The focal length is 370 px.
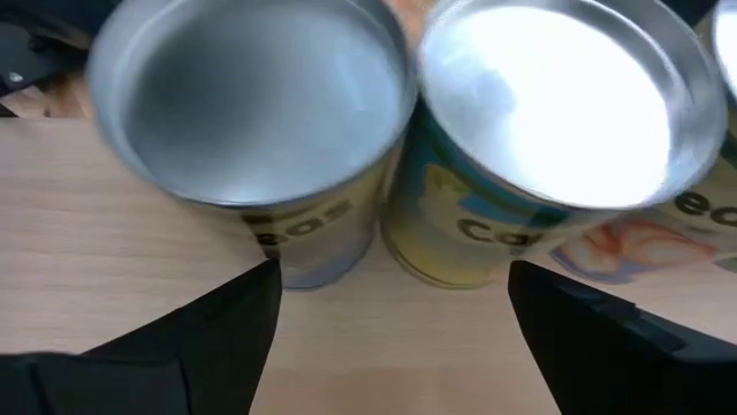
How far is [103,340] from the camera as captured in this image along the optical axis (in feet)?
0.52

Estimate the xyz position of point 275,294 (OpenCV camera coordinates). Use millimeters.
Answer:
(-24, 23, 99)

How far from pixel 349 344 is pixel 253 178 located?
0.349 feet

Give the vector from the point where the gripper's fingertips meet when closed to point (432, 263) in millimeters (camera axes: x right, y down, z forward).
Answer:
(16, 2, 37)

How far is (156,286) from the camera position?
169 mm

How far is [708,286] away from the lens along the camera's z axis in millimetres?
177

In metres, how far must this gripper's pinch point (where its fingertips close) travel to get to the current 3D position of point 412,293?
0.07

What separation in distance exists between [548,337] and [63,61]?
1.468ft

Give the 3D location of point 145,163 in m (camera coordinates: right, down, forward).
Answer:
(-0.049, -0.010, 0.083)

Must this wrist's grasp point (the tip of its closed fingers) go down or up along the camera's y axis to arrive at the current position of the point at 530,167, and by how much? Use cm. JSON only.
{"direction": "up", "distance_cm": 2.8}

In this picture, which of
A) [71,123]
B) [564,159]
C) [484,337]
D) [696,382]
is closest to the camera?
[696,382]

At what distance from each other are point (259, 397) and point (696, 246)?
169mm

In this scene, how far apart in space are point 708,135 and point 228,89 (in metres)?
0.11

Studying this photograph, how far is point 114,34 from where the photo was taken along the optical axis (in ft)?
0.29

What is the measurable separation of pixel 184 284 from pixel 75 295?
0.155ft

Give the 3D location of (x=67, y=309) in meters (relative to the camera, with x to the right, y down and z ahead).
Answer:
(-0.131, 0.044, 0.163)

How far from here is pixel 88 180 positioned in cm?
18.2

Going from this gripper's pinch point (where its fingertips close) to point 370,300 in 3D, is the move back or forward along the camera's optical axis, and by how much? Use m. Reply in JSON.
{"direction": "forward", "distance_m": 0.062}

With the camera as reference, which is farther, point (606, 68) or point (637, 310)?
point (606, 68)

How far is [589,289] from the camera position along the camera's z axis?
84 mm

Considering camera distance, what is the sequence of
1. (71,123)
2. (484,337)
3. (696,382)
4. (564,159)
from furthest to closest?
(71,123)
(484,337)
(564,159)
(696,382)

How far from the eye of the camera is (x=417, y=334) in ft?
0.55

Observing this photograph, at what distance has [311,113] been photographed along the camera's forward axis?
91 mm

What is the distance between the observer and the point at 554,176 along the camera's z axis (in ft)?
0.26

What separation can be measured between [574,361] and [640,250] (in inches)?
3.13

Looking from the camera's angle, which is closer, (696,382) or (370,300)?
(696,382)
